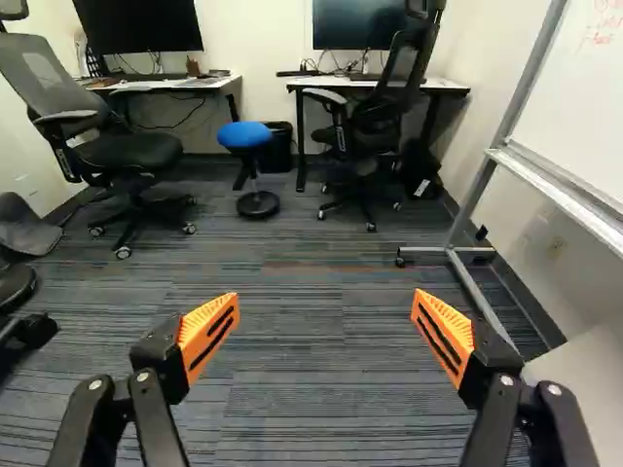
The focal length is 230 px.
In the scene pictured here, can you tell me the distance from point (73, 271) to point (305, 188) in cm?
165.5

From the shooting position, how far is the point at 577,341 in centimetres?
76.4

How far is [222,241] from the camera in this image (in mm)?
1523

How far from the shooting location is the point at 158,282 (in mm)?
1258

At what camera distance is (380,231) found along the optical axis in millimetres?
1626

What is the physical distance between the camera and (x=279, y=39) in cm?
181.1

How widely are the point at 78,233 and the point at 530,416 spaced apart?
229.8 centimetres

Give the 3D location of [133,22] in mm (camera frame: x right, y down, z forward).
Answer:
(-1300, -1543, 1548)

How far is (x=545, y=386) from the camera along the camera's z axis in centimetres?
10.0

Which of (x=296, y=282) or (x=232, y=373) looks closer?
(x=232, y=373)

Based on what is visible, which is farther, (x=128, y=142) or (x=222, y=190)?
(x=222, y=190)

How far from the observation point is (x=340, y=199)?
1.80 m

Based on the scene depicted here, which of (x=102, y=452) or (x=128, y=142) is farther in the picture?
(x=128, y=142)

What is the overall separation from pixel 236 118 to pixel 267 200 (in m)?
0.85

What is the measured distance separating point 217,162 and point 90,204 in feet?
3.74

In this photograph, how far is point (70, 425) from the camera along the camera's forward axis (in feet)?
0.27

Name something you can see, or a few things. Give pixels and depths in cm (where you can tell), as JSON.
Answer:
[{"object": "blue-topped stool", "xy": [245, 134], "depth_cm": 131.7}, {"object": "black mesh office chair", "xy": [375, 113]}, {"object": "grey-backed office chair", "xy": [127, 157], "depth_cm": 117.2}]

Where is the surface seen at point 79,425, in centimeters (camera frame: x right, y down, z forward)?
(-8.8, 6.7, 8.0)
